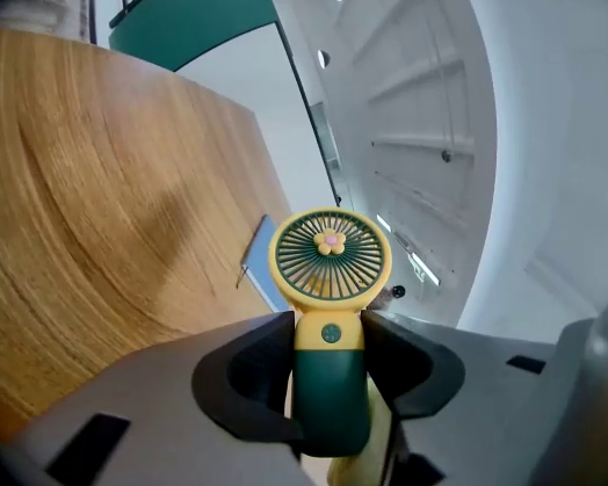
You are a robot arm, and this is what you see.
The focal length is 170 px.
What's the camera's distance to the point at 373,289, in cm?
9.4
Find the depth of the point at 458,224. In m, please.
2.573
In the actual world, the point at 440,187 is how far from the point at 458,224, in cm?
83.1
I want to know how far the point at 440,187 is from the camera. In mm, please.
2775
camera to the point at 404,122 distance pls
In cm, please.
301.1
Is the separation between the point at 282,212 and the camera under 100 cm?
yes
